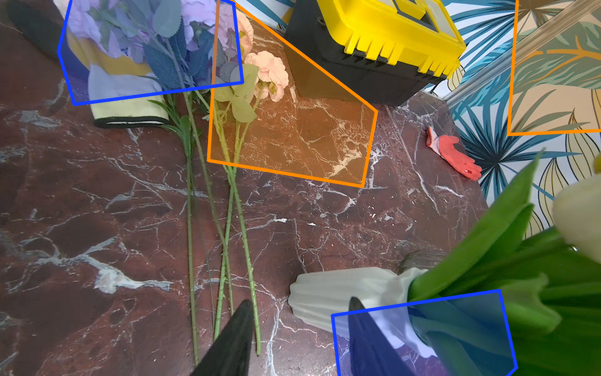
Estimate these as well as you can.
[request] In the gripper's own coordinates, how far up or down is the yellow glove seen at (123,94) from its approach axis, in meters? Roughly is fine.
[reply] 0.07 m up
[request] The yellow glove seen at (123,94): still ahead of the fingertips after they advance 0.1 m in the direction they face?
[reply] yes
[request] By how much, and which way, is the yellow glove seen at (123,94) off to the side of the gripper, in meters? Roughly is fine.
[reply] 0.22 m left
